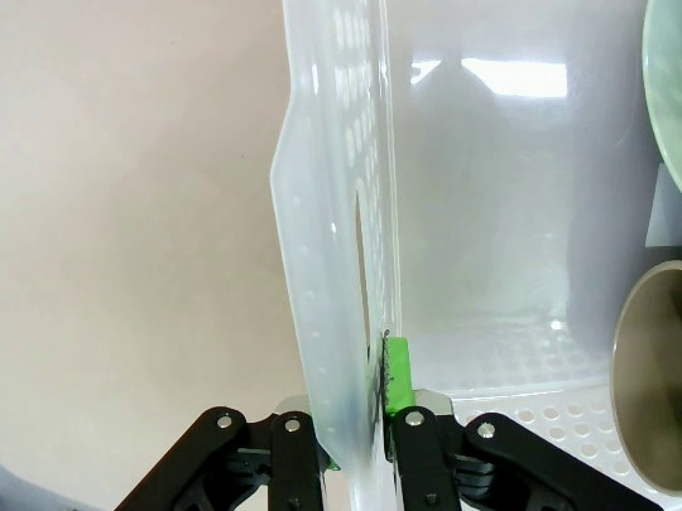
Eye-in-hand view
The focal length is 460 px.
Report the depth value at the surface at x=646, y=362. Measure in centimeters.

17.6 centimeters

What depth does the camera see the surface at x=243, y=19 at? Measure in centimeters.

14.9 centimeters

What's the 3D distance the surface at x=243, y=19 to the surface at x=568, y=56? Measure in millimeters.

124 millimeters

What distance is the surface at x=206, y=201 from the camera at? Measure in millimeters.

185 millimeters

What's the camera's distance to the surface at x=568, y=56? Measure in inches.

5.9 inches

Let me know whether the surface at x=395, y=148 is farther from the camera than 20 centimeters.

no

